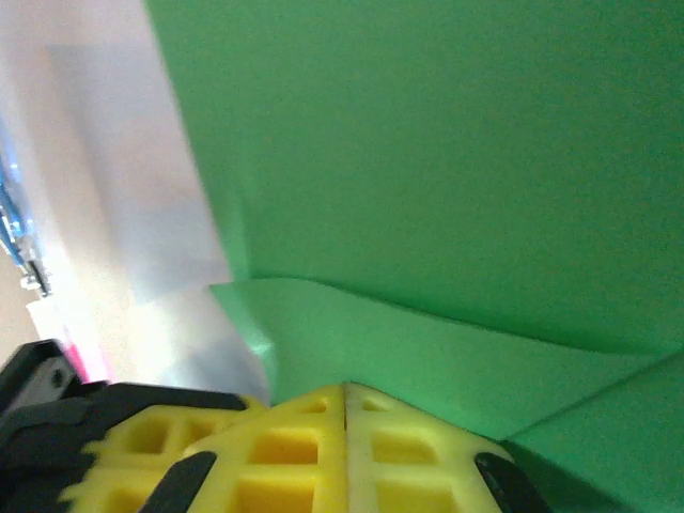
**Would you say the spot at pixel (243,31) or the spot at pixel (179,63) is farther from the camera?**
the spot at pixel (179,63)

**Which one's nearer, the spot at pixel (372,181) or the spot at pixel (48,359)?**
the spot at pixel (372,181)

**Is the spot at pixel (36,43) out past 40 centimetres from the camera?**
no

